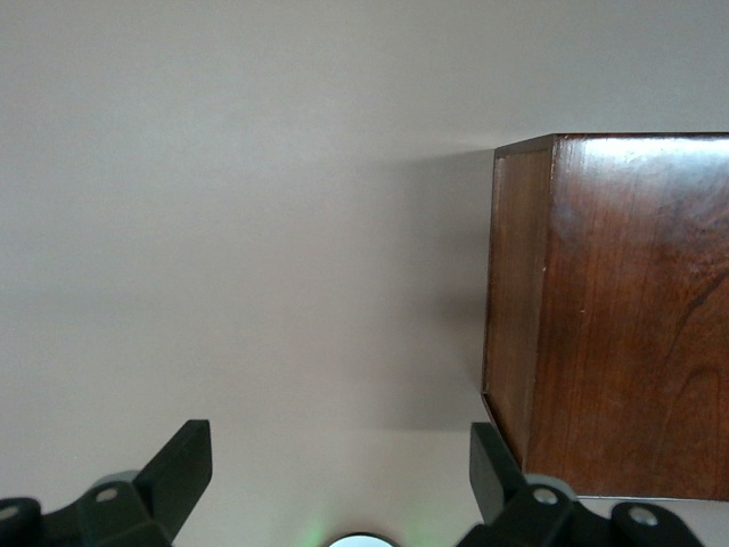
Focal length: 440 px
**Question:** how far apart point (172, 468) and point (444, 100)
A. 45 in B. 21 in
**Answer:** B

**Question:** From the camera, how far is point (444, 100)?
A. 22 in B. 45 in
**Answer:** A

**Question:** How do point (436, 119) and point (71, 411) compare, which is closer to the camera?
A. point (436, 119) B. point (71, 411)
**Answer:** A

